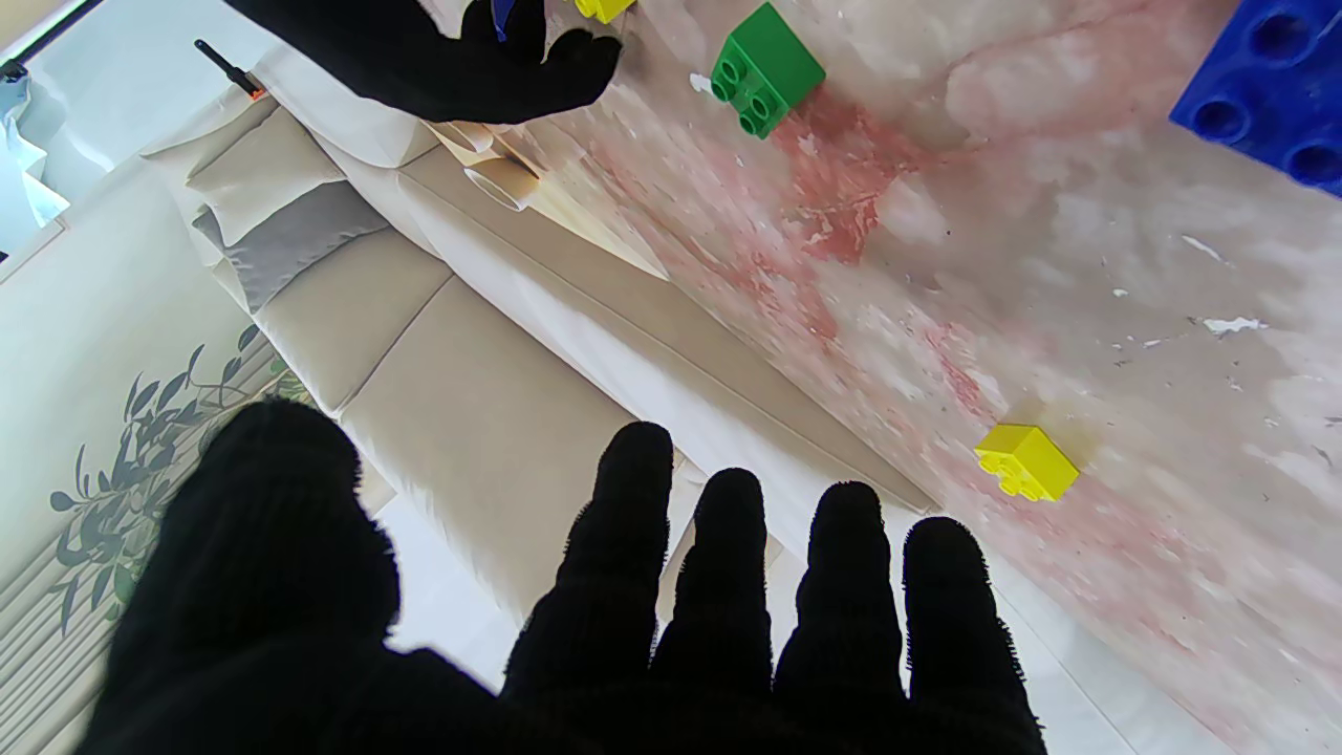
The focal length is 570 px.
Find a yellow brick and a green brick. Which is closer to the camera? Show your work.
Yellow brick: pixel (1018, 452), depth ≈ 26.5 cm
Green brick: pixel (766, 71), depth ≈ 19.6 cm
Comparison: 19.6 < 26.5
Closer: green brick
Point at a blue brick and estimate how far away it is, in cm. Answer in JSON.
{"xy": [1260, 103], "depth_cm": 9.5}
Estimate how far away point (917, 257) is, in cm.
23.5
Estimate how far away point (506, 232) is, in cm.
70.6
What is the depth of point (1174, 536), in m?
0.245
